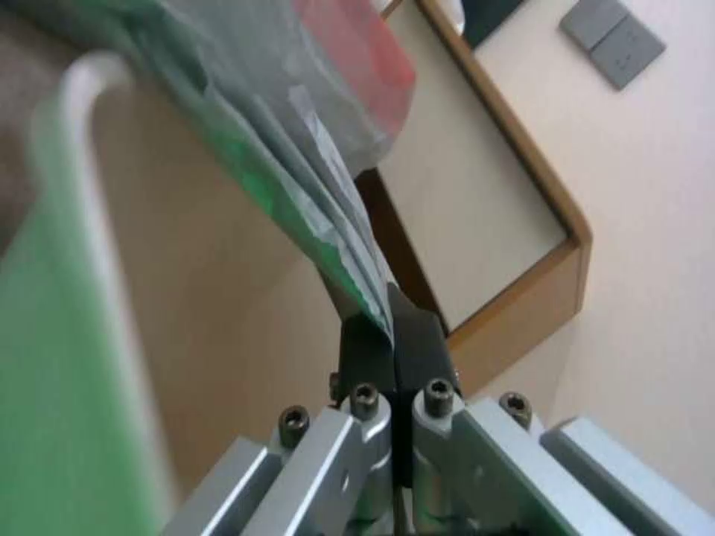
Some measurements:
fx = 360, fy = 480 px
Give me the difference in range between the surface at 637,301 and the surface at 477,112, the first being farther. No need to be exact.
0.15 meters behind.
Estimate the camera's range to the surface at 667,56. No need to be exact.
About 0.65 meters from the camera.
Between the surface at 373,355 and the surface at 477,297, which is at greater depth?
The surface at 477,297 is farther.
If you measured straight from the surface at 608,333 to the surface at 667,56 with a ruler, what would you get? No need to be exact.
Around 0.40 meters, point to point.
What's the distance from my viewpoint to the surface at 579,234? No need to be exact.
About 0.36 meters from the camera.
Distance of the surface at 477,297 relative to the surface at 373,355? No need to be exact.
Straight line: 0.33 meters.
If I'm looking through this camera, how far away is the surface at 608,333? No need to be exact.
Roughly 0.62 meters from the viewpoint.
